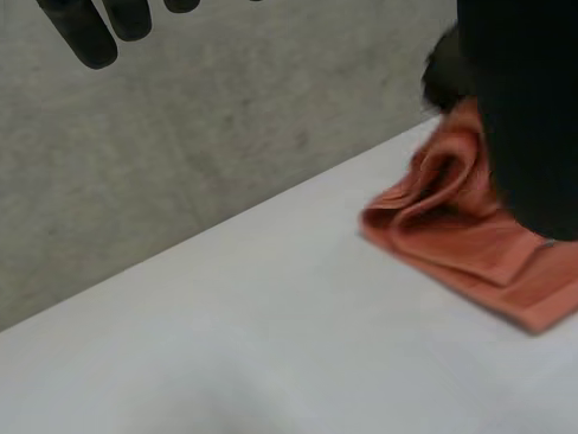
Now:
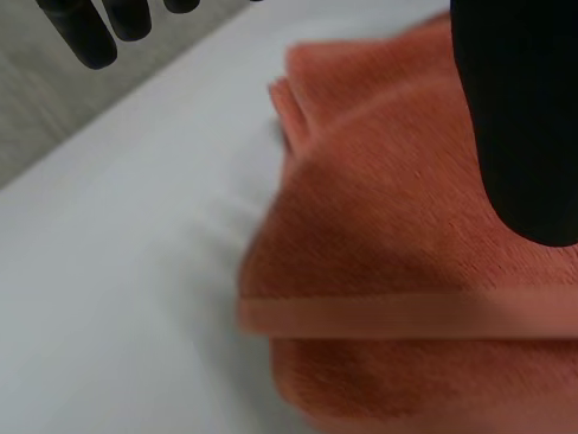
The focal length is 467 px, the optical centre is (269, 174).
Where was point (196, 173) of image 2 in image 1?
[328, 277]
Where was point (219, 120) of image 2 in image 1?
[348, 238]
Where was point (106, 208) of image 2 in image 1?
[249, 289]
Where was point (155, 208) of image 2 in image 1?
[293, 298]
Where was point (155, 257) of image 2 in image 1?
[295, 336]
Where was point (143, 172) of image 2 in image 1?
[281, 267]
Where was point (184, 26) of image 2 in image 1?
[316, 154]
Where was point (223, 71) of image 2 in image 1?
[349, 198]
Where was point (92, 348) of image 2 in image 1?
[245, 394]
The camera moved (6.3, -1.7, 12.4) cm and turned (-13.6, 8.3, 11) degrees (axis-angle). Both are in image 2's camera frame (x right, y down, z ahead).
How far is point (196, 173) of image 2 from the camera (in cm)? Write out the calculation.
In image 1: (328, 277)
Lens distortion: small
Corrected for the turn = (328, 277) rotated by (13.6, -8.3, -11) degrees = (267, 158)
Disparity in x = 267 - 196 = 71 px
Pixels from centre = 267 - 269 = -2 px
Depth = (focal length · move right - pixels from centre · move ahead) / disparity = (467 · 6.3 - (-2) · 12.4) / 71 = (2942.1 - (-24.8)) / 71 = 2966.9 / 71 = 41.8 cm
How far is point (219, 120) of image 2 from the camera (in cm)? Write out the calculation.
In image 1: (348, 238)
Lens distortion: small
Corrected for the turn = (348, 238) rotated by (13.6, -8.3, -11) degrees = (280, 117)
Disparity in x = 280 - 219 = 61 px
Pixels from centre = 280 - 269 = 11 px
Depth = (focal length · move right - pixels from centre · move ahead) / disparity = (467 · 6.3 - 11 · 12.4) / 61 = (2942.1 - 136.4) / 61 = 2805.7 / 61 = 46.0 cm
